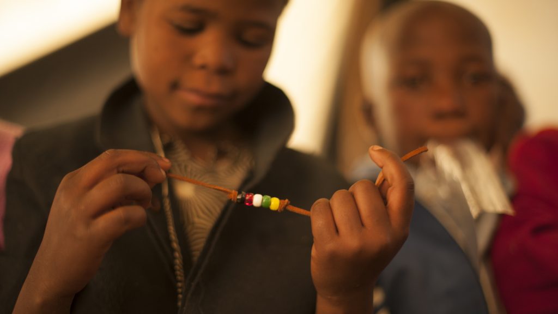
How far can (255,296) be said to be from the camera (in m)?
0.52

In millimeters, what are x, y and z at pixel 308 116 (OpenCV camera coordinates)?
(57, -80, 1018)

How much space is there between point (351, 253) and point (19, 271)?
309mm

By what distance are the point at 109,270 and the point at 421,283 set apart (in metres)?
0.38

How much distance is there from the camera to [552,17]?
1.05 metres

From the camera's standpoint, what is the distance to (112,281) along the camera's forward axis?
488 millimetres

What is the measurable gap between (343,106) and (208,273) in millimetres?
675

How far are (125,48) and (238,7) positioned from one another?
10.2 inches

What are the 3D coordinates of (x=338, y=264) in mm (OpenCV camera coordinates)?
(50, 92, 443)

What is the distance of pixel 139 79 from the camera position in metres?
0.64

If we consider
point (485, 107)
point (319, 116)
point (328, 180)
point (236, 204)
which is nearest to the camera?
point (236, 204)

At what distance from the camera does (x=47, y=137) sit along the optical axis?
1.87ft

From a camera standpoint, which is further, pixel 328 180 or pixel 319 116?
pixel 319 116

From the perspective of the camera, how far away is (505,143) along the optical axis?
1.01 metres

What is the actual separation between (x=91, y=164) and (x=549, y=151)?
70 cm

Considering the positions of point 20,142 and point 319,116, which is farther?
point 319,116

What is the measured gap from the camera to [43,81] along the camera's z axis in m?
0.65

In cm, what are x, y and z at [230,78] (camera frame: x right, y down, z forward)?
(-6, -9, 59)

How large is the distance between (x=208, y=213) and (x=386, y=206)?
23 cm

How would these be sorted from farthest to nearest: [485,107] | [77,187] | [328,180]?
[485,107] > [328,180] > [77,187]

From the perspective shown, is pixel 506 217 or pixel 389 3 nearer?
pixel 506 217

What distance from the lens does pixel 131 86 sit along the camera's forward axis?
2.15 ft

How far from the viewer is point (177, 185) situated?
0.59 m
